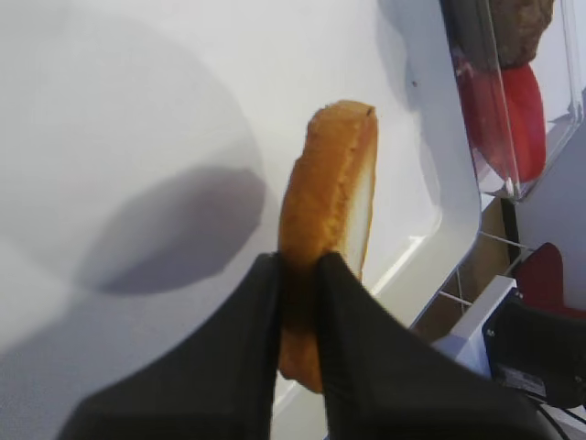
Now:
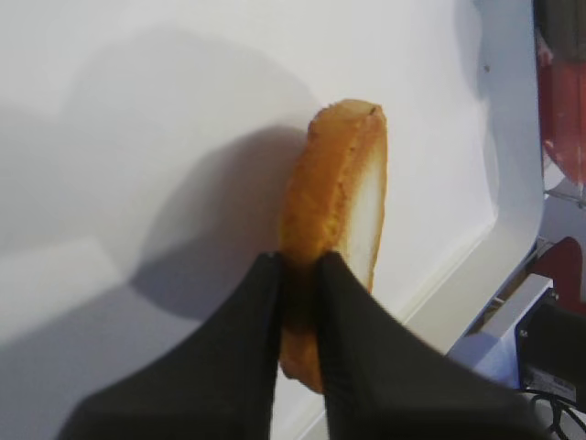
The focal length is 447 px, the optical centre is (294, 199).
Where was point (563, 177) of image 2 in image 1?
[498, 178]
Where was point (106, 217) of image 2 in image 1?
[55, 224]
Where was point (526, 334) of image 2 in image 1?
[492, 333]
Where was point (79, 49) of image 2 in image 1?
[25, 83]
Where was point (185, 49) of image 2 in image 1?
[120, 78]
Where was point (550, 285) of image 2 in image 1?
[514, 285]
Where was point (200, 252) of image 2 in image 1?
[146, 254]
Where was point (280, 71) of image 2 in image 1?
[211, 93]
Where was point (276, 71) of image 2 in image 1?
[208, 93]
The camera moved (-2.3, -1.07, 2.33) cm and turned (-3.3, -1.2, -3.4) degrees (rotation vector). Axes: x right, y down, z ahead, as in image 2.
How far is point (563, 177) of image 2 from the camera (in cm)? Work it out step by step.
In image 1: (498, 178)
Lens distortion: small
With the camera's turn undone = (498, 178) rotated by (3.3, 1.2, 3.4) degrees = (512, 164)
Shift in x = 512 - 563 = -51 px
Pixels from centre = 512 - 294 = 218 px
Depth = (focal length * move right - pixels from centre * move ahead) / shift = (447 * (-2.3) - 218 * 2.33) / (-51) = (-1028.1 - 507.94) / (-51) = -1536.04 / (-51) = 30.1 cm
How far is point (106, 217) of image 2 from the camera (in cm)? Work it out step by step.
In image 1: (55, 224)
Lens distortion: small
With the camera's turn undone = (55, 224) rotated by (3.3, 1.2, 3.4) degrees = (67, 184)
Shift in x = 67 - 106 = -39 px
Pixels from centre = 67 - 294 = -227 px
Depth = (focal length * move right - pixels from centre * move ahead) / shift = (447 * (-2.3) - (-227) * 2.33) / (-39) = (-1028.1 - (-528.91)) / (-39) = -499.19 / (-39) = 12.8 cm
